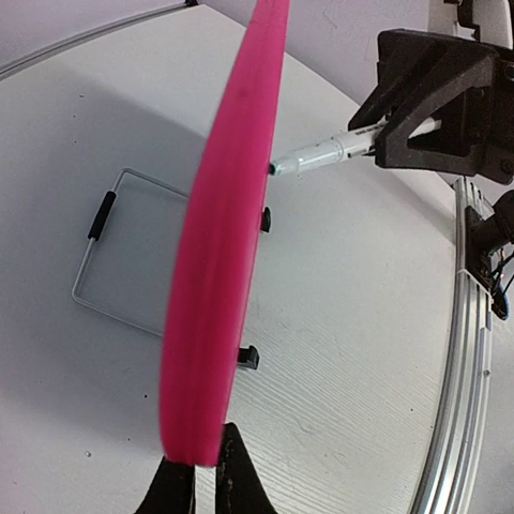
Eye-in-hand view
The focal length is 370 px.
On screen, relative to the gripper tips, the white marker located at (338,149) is higher.
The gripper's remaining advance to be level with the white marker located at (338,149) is 6cm.
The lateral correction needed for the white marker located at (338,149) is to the right.
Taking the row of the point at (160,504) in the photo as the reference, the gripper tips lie above it.
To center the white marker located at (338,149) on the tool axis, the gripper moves 5cm to the right and 7cm up.
